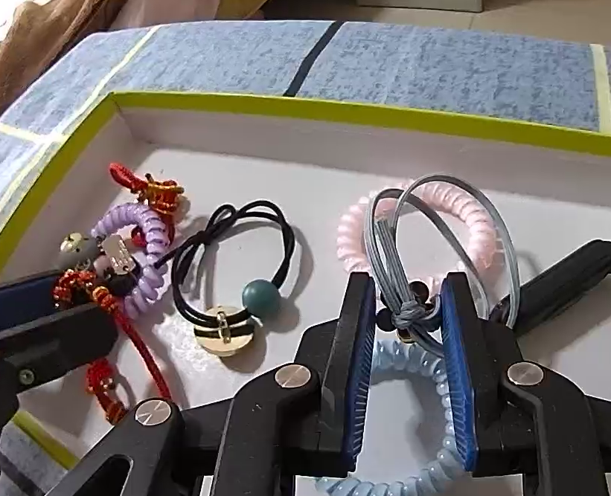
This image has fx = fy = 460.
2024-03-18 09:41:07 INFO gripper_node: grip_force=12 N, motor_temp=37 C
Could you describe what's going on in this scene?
A black gripper with blue inner pads is positioned around a grey elastic hair tie above a shallow white box with a yellow-green rim. Other hair ties and bands lie in the box, including coiled ones and a red braided cord with beads. The box rests on a blue patterned fabric surface.
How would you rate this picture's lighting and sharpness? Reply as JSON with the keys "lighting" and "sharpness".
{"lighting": "adequate indoor light with soft shadows", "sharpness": "slightly soft"}
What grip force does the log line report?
The log line reports a grip force of 12 N.
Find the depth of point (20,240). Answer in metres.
Approximately 0.184 m
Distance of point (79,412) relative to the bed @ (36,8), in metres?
Approximately 0.778 m
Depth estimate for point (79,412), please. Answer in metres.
Approximately 0.154 m
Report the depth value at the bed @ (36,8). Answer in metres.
Approximately 0.632 m
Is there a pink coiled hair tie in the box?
Yes, there is.
